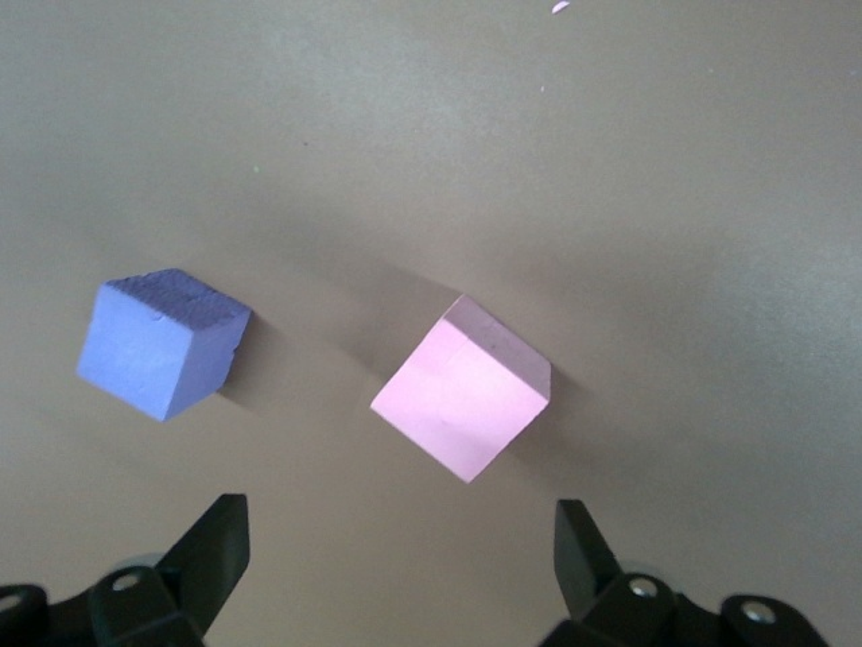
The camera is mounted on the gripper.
In this wrist-cam shot, is the loose pink block at 465,391 on the left or the right side of the fingers?
right
if the hand moves 4 inches straight ahead, does it still fall short of the loose pink block at 465,391
Yes or no?
no
Tell me how to nudge the arm so it's aiming right at the loose purple block at 160,345. [inches]
left: 5.3 inches and up: 1.7 inches
